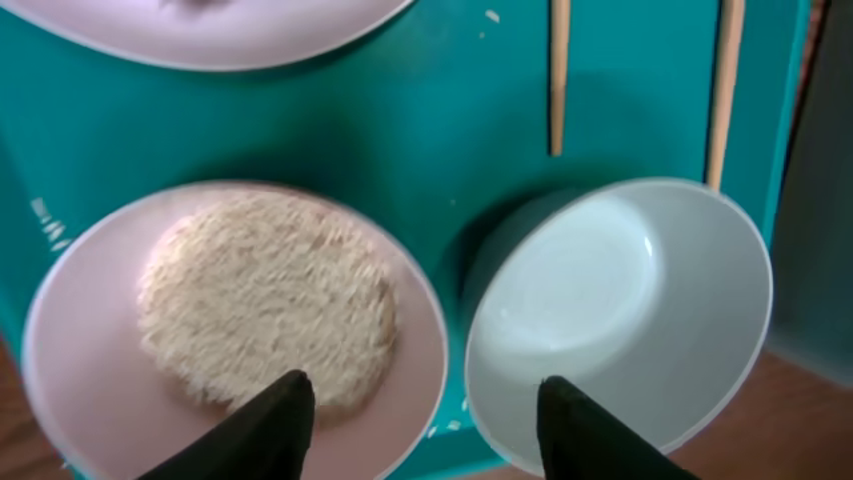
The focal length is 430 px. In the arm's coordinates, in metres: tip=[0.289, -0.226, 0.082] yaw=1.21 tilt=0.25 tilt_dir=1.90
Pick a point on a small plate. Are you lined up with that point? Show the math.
Small plate: at (60, 314)
Going straight down, the gripper lands at: (389, 277)
Gap right in the image ≈ -0.096 m
Gap up in the image ≈ 0.003 m
Image right, in the arm's axes = (cos(yaw), sin(yaw)) = (cos(1.21), sin(1.21)) = (0.353, 0.936)
Image up, in the arm's axes = (-sin(yaw), cos(yaw)) = (-0.936, 0.353)
Move = gap right · image right + gap up · image up = -0.096 · (0.353, 0.936) + 0.003 · (-0.936, 0.353) = (-0.037, -0.089) m
Target = tip + move = (0.289, -0.226) + (-0.037, -0.089) = (0.252, -0.315) m
Length of the move = √((-0.037)² + (-0.089)²) = 0.096 m
Lined up (within 0.02 m)? 0.096 ≥ 0.02, so no
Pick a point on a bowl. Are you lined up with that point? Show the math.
Bowl: at (620, 314)
Going straight down, the gripper lands at: (389, 277)
Gap right in the image ≈ 0.111 m
Gap up in the image ≈ -0.033 m
Image right, in the arm's axes = (cos(yaw), sin(yaw)) = (cos(1.21), sin(1.21)) = (0.353, 0.936)
Image up, in the arm's axes = (-sin(yaw), cos(yaw)) = (-0.936, 0.353)
Move = gap right · image right + gap up · image up = 0.111 · (0.353, 0.936) + (-0.033) · (-0.936, 0.353) = (0.070, 0.092) m
Target = tip + move = (0.289, -0.226) + (0.070, 0.092) = (0.359, -0.134) m
Length of the move = √(0.070² + 0.092²) = 0.116 m
Lined up (within 0.02 m)? 0.116 ≥ 0.02, so no
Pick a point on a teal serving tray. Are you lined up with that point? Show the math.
Teal serving tray: at (440, 147)
Going straight down, the gripper lands at: (389, 277)
Gap right in the image ≈ 0.023 m
Gap up in the image ≈ 0.045 m
Image right, in the arm's axes = (cos(yaw), sin(yaw)) = (cos(1.21), sin(1.21)) = (0.353, 0.936)
Image up, in the arm's axes = (-sin(yaw), cos(yaw)) = (-0.936, 0.353)
Move = gap right · image right + gap up · image up = 0.023 · (0.353, 0.936) + 0.045 · (-0.936, 0.353) = (-0.034, 0.037) m
Target = tip + move = (0.289, -0.226) + (-0.034, 0.037) = (0.255, -0.189) m
Length of the move = √((-0.034)² + 0.037²) = 0.050 m
Lined up (within 0.02 m)? 0.050 ≥ 0.02, so no
